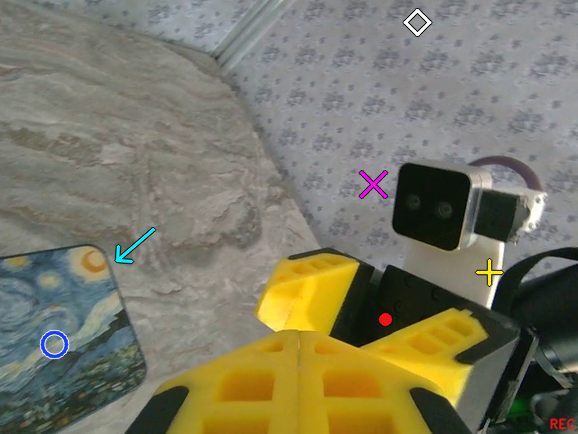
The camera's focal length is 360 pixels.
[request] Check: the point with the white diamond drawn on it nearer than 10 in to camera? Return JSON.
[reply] {"answer": false}
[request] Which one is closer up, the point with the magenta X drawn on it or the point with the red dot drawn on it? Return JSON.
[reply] {"answer": "point with the red dot drawn on it"}
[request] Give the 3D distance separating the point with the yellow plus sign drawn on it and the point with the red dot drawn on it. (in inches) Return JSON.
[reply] {"answer_in": 2.3}
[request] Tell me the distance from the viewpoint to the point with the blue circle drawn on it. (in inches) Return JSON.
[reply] {"answer_in": 10.0}
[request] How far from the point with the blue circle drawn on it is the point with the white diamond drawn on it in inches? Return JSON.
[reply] {"answer_in": 27.7}
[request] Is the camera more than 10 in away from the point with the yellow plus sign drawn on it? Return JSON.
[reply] {"answer": false}
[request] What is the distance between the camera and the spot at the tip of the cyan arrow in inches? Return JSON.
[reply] {"answer_in": 15.8}
